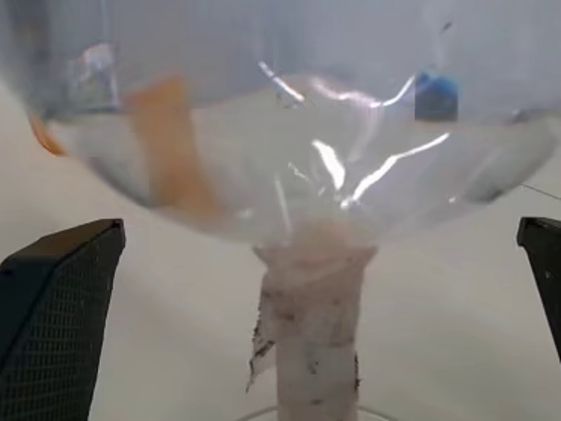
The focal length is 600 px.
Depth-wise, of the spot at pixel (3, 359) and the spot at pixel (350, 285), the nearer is the spot at pixel (3, 359).
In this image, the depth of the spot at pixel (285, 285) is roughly 9.5 centimetres.
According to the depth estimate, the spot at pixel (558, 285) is 9.1 centimetres from the camera.
